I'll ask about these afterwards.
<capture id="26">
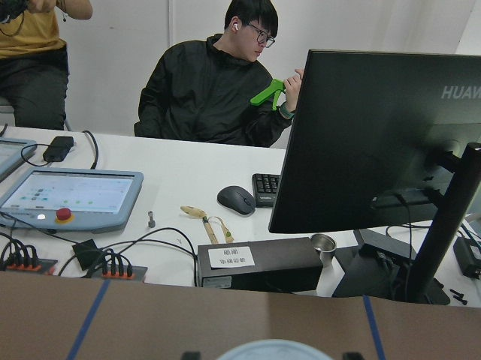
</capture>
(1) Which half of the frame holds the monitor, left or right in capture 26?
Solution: right
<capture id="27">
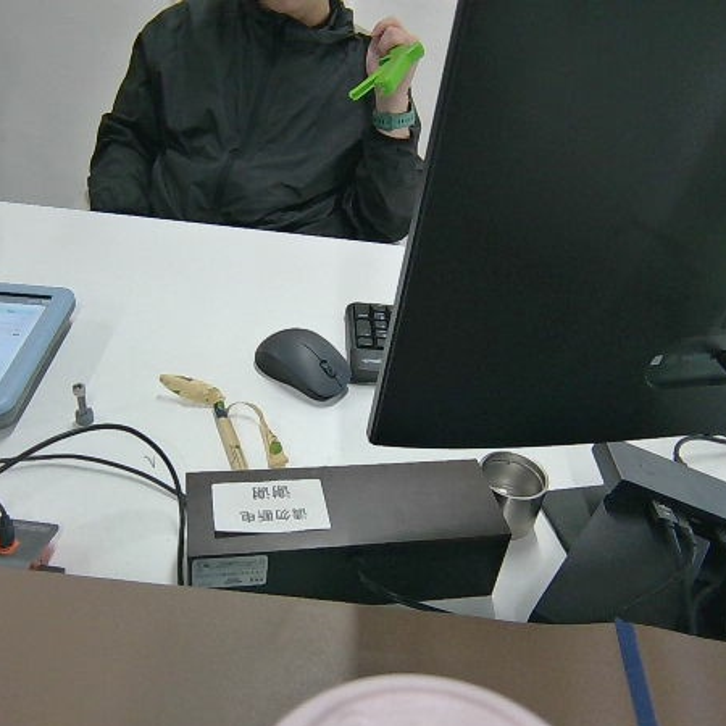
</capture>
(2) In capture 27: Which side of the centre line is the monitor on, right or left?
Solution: right
